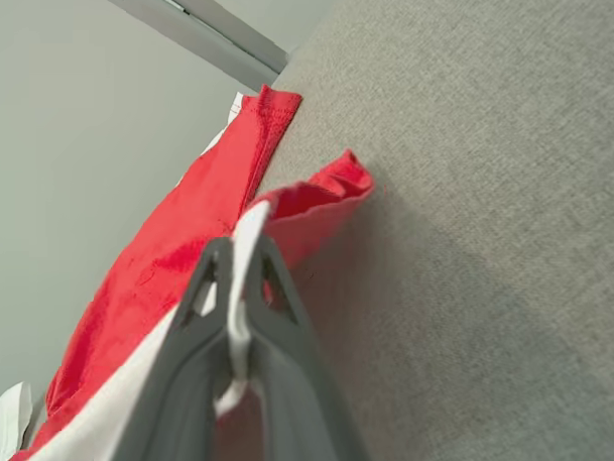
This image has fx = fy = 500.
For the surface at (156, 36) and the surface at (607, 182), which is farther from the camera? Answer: The surface at (156, 36), it's more distant.
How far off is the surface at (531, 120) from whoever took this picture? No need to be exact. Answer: Estimated at 164 millimetres.
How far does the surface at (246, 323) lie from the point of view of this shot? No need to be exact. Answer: 79 millimetres or so.
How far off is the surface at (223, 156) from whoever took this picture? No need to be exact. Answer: Around 312 millimetres.
